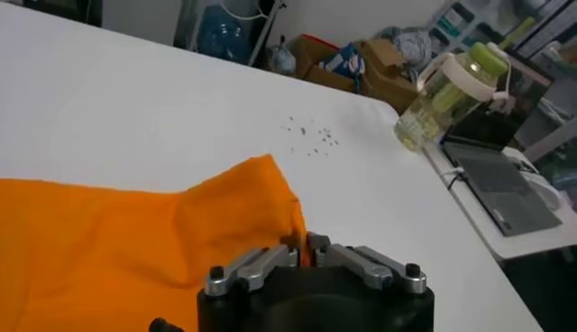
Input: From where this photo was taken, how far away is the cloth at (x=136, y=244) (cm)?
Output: 27.2 cm
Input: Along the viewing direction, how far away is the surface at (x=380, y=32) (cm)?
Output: 219.7 cm
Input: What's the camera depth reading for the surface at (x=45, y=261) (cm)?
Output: 23.2 cm
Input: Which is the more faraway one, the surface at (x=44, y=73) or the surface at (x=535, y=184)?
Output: the surface at (x=535, y=184)
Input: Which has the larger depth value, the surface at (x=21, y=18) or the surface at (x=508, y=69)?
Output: the surface at (x=508, y=69)
